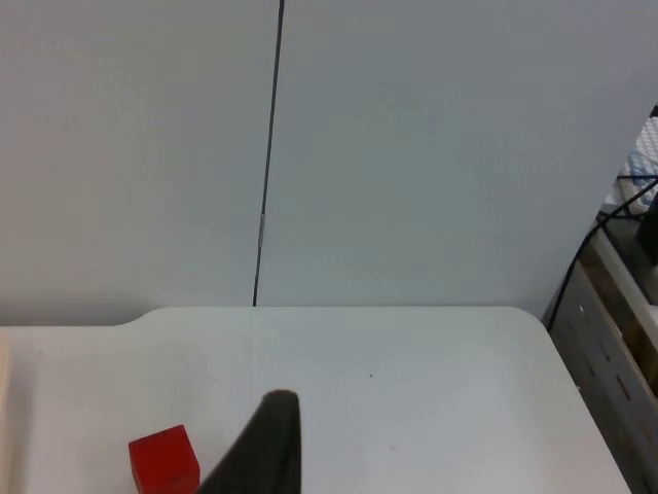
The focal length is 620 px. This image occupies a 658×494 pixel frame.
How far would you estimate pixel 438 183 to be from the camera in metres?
0.670

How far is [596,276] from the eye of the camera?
1010mm

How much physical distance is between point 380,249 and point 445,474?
0.832 feet

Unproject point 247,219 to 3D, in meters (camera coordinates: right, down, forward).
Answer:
(-0.086, -0.048, 0.666)

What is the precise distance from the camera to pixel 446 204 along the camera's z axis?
691 millimetres

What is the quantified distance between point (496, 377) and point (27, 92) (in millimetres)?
562

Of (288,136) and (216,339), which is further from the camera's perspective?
(216,339)

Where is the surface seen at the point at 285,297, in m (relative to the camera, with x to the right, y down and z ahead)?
(-0.052, 0.040, 0.759)

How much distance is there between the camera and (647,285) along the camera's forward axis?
871 millimetres

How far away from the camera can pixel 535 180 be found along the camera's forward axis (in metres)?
0.685

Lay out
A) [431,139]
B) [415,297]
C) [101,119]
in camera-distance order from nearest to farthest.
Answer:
[101,119] → [431,139] → [415,297]

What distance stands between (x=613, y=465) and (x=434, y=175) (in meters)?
0.356

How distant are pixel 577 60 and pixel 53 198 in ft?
1.694

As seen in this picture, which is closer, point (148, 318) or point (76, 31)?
point (76, 31)

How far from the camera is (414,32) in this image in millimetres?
548

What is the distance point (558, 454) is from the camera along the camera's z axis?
65.9cm

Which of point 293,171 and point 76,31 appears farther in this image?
point 293,171

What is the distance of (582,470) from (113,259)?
539 mm

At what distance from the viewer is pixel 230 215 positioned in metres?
0.659

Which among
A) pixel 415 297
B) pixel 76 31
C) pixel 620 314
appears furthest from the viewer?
pixel 620 314

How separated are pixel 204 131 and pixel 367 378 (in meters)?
0.319

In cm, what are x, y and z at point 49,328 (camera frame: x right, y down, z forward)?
(-30.3, 7.0, 69.0)

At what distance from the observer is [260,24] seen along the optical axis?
1.714ft
